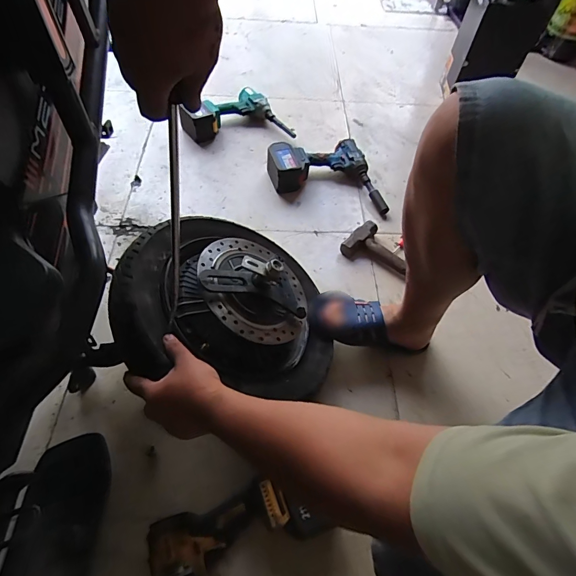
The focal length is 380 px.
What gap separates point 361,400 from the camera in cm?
67.9

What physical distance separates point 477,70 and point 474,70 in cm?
1.3

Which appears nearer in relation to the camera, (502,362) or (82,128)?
(82,128)

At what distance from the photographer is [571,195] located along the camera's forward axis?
14.06 inches

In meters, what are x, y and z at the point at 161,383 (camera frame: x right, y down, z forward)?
(-0.154, 0.115, 0.458)

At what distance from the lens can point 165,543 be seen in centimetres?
50.3

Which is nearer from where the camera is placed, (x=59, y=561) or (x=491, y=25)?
(x=59, y=561)

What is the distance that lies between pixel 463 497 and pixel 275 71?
4.694 ft

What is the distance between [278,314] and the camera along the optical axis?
58.1 cm

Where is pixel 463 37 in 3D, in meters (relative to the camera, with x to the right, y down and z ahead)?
(0.527, -0.751, 1.130)

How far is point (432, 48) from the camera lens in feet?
4.928

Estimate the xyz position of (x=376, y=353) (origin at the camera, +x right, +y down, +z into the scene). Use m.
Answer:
(0.171, 0.125, 0.725)

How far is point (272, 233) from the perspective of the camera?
89.9cm

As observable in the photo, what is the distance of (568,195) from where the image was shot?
35.7 centimetres

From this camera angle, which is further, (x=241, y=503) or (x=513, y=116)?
(x=241, y=503)

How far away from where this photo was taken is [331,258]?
867mm

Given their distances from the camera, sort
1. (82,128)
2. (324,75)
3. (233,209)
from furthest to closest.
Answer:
(324,75)
(233,209)
(82,128)

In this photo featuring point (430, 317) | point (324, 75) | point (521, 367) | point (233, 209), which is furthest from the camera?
point (324, 75)

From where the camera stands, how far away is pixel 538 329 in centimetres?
45.9

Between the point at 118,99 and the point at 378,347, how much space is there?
1.065m

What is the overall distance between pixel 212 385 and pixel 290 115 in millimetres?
982

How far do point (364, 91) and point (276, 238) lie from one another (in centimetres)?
72.3

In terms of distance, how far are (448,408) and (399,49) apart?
1368 millimetres
